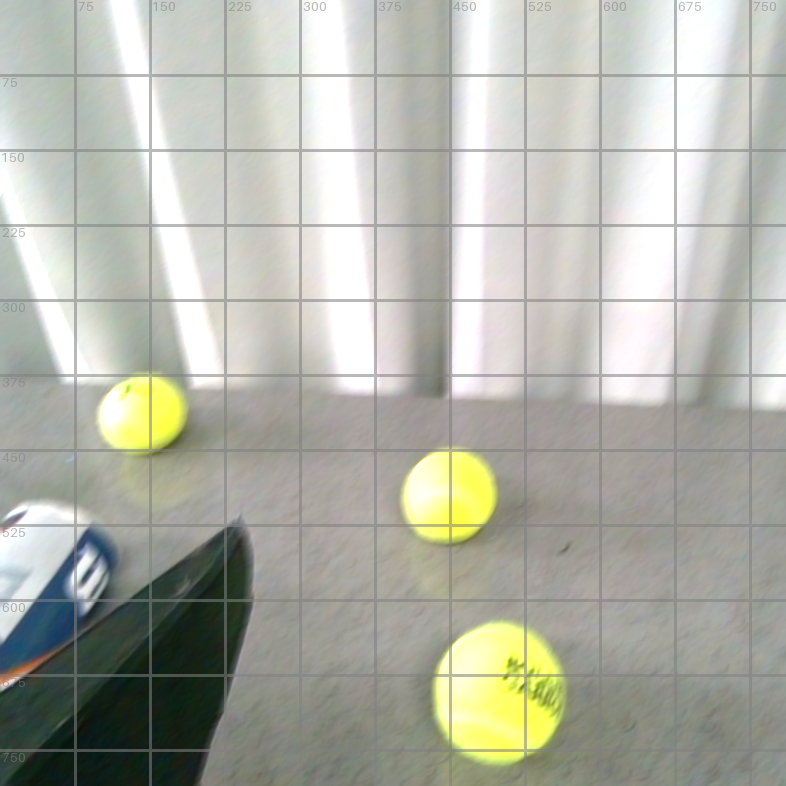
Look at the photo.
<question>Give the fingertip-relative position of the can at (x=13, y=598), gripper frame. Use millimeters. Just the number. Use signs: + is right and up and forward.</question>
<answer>-257, -207, +180</answer>
